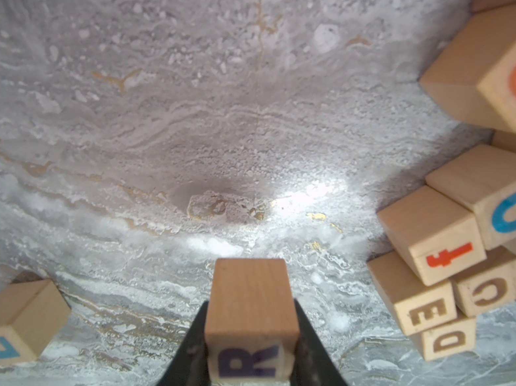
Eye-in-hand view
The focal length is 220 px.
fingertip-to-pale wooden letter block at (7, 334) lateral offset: Left by 128 mm
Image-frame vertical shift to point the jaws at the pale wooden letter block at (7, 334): Down
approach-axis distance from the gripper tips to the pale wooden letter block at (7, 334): 8 mm
